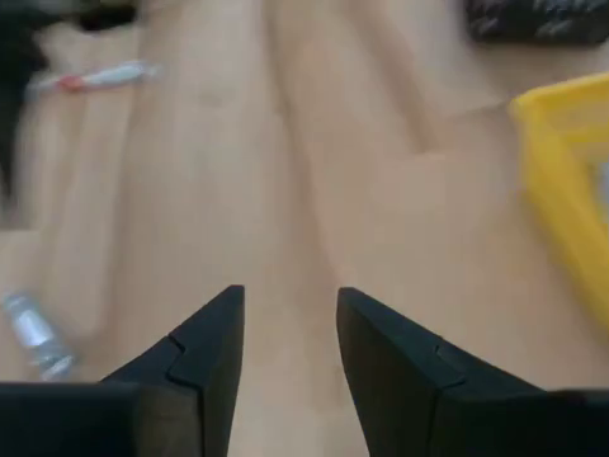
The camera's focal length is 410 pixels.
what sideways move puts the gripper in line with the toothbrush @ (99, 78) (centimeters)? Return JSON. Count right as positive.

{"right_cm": -16.5}

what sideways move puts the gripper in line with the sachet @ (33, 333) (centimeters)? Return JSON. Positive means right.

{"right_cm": -14.6}

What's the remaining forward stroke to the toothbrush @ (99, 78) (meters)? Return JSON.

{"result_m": 0.324}

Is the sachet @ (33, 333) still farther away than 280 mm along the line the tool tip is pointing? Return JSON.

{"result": false}

